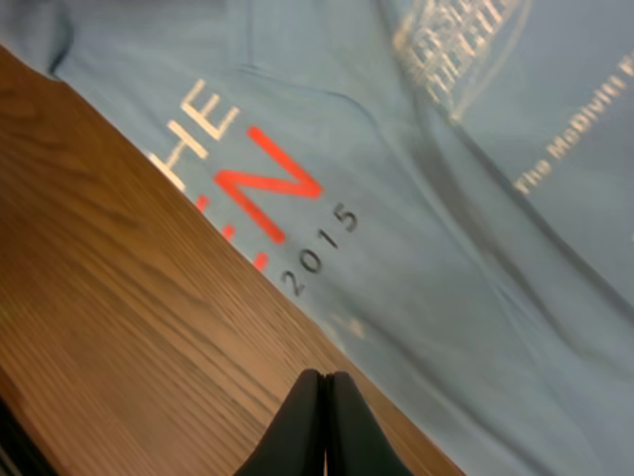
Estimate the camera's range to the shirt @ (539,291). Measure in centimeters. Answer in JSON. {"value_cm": 20.5}
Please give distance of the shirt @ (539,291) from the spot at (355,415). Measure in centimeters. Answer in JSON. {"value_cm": 16.9}
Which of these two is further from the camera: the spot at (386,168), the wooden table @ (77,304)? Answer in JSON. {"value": "wooden table @ (77,304)"}
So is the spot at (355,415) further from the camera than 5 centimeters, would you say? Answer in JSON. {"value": true}
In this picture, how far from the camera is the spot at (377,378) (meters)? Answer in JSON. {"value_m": 0.233}
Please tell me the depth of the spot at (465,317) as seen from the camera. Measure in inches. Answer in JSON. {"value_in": 8.6}
